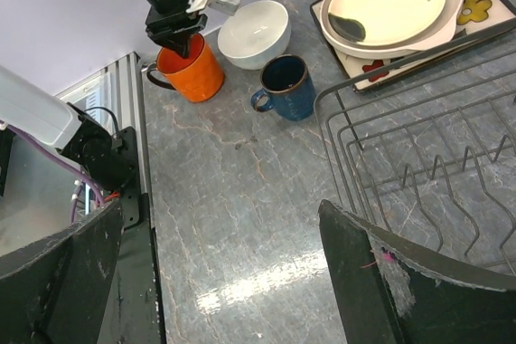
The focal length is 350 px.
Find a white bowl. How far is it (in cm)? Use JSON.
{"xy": [254, 36], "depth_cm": 59.7}
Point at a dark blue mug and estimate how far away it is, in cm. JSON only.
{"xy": [297, 100], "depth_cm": 46.8}
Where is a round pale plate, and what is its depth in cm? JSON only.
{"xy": [388, 3], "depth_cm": 50.8}
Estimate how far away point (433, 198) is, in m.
0.39
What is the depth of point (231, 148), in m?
0.55
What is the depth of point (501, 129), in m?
0.40
